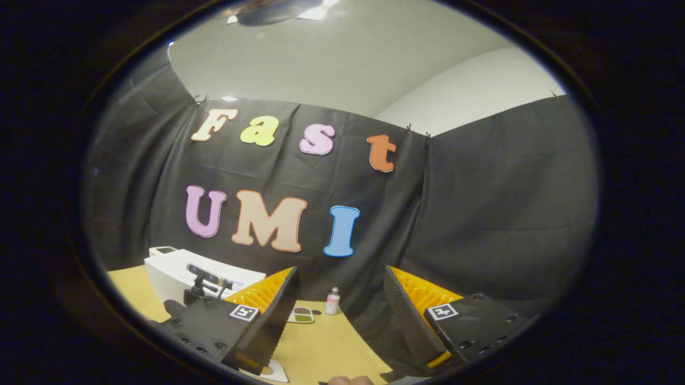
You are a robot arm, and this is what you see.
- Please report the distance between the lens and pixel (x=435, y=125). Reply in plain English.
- Pixel (x=435, y=125) sits 1.345 m from the camera.
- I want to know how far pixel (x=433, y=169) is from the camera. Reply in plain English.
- In this image, the depth of pixel (x=433, y=169) is roughly 1.119 m.
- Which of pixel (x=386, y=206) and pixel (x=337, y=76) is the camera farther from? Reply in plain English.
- For pixel (x=386, y=206) versus pixel (x=337, y=76), the deeper object is pixel (x=337, y=76).
